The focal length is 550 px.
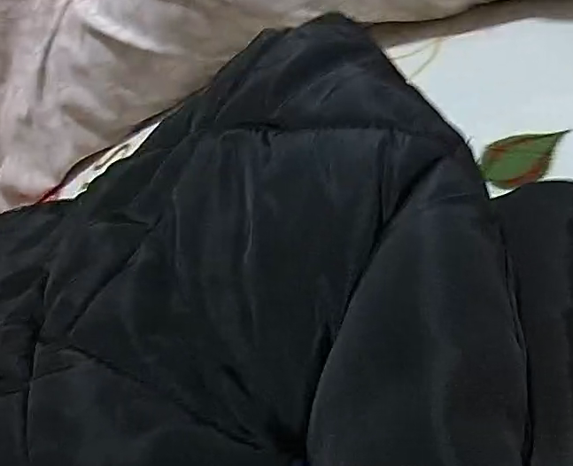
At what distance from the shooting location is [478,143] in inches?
9.42

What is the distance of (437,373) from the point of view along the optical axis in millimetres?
99

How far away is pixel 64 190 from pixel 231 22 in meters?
0.28

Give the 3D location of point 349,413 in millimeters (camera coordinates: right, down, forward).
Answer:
(12, 35, 103)

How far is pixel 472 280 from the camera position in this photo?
11.0 centimetres

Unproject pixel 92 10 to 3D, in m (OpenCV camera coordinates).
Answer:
(-0.189, -0.210, 0.459)

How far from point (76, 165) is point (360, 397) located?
538 mm

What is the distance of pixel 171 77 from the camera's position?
45.4 cm

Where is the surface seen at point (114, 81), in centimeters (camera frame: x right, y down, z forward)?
(-16.1, -14.0, 47.2)

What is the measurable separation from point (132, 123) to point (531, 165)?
395 millimetres

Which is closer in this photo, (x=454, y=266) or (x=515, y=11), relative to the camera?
(x=454, y=266)

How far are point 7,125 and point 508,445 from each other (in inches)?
26.10

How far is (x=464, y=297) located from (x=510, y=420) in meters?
0.03

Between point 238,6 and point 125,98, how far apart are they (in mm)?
163

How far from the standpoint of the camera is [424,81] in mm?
297

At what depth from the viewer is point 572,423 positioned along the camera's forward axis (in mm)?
94

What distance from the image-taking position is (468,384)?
0.10m

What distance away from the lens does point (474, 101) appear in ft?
0.86

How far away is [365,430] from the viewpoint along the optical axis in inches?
3.88
